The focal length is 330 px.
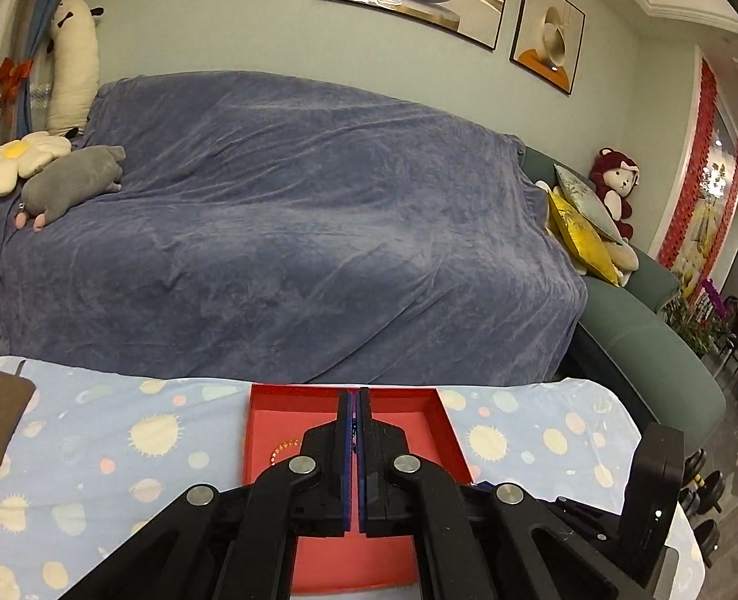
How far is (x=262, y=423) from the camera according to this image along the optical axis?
0.367 m

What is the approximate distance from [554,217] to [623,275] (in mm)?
591

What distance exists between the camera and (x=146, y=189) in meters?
0.914

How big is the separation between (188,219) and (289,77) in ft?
2.594

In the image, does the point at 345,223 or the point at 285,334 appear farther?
the point at 345,223

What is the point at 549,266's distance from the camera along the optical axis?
1137 millimetres

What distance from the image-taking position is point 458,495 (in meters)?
0.064

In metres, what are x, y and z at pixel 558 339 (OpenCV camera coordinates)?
(0.706, 0.136, 1.070)

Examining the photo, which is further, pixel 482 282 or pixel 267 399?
pixel 482 282

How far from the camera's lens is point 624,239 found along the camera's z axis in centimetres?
161.4

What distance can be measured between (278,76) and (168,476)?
56.10 inches

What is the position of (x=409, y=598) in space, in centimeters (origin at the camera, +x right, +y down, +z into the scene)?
(4.4, 28.9, 21.8)

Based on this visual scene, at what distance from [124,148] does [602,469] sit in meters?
1.731

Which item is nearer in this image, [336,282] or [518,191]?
[336,282]

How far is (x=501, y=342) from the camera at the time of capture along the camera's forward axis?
1001 mm

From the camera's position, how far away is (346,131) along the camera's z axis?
111.8 cm

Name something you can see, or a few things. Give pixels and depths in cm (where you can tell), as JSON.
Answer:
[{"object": "red plush monkey", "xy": [615, 183], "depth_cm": 157.0}, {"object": "flower cushion", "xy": [10, 162]}, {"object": "grey plush toy", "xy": [72, 180]}, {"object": "sofa", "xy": [300, 227], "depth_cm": 88.8}, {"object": "tabletop", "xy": [89, 455], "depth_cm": 24.0}, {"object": "tall white plush", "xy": [73, 70]}]

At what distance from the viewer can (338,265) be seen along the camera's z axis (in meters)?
0.823
